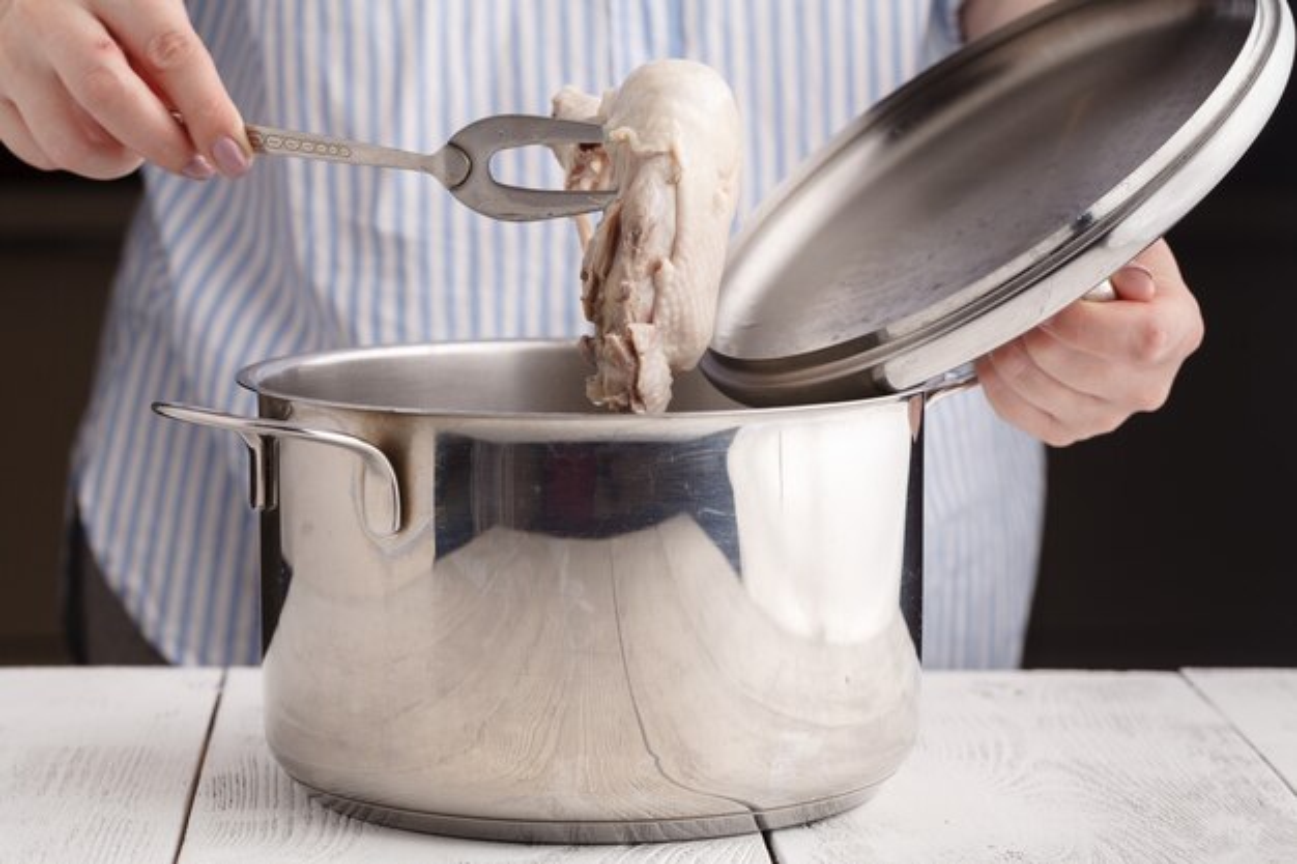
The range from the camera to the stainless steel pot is 97 cm.
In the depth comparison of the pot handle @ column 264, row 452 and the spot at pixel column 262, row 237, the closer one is the pot handle @ column 264, row 452.
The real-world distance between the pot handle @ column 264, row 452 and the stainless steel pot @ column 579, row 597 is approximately 13 cm.
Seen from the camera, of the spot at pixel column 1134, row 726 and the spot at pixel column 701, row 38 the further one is the spot at pixel column 701, row 38.
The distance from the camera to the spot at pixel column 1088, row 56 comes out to 118 cm.
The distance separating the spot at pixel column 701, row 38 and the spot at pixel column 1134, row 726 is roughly 42 cm.
